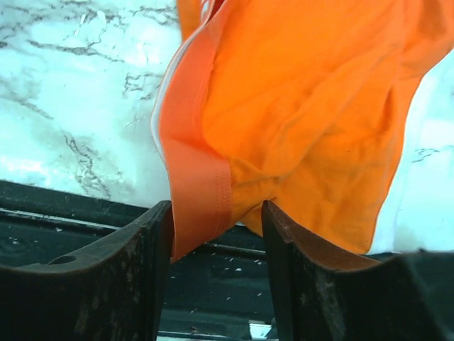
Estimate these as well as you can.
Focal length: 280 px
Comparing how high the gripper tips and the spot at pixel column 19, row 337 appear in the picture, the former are higher.
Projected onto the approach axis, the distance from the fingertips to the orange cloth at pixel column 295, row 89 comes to 5.0 cm.
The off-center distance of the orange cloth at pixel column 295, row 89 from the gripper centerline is 4.2 cm right.
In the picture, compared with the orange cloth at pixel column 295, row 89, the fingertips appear lower.
